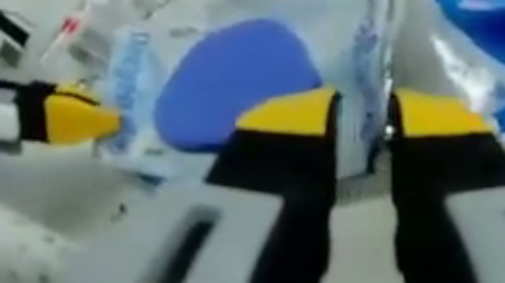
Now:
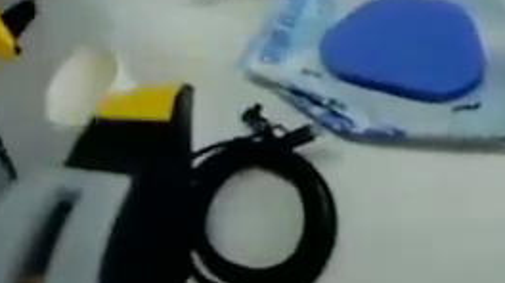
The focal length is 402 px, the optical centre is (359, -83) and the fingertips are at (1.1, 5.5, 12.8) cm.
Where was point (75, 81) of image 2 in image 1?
out of view
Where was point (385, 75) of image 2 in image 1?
[214, 130]
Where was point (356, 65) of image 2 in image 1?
[188, 129]
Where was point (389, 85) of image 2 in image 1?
[220, 140]
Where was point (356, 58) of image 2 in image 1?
[186, 120]
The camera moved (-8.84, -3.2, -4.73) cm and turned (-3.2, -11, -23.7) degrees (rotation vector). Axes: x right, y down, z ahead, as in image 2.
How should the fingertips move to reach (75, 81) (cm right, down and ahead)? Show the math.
Match in image 1: out of view, so can't triangulate
Estimated depth: about 21.2 cm
Right of the camera: about -19.9 cm
Down from the camera: about 11.5 cm
Offset = (right, down, depth) - fingertips = (-19.9, 11.5, 21.2) - (1.1, 5.5, 12.8) = (-21.0, 6.0, 8.4) cm
If I closed now, would that point be between the fingertips? no
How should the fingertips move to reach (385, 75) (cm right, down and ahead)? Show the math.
Match in image 1: (214, 130)
Lens distortion: too large to triangulate
Estimated depth: about 23.1 cm
Right of the camera: about 1.6 cm
Down from the camera: about 9.6 cm
Offset = (right, down, depth) - fingertips = (1.6, 9.6, 23.1) - (1.1, 5.5, 12.8) = (0.5, 4.1, 10.3) cm
If I closed now, would that point be between the fingertips? no
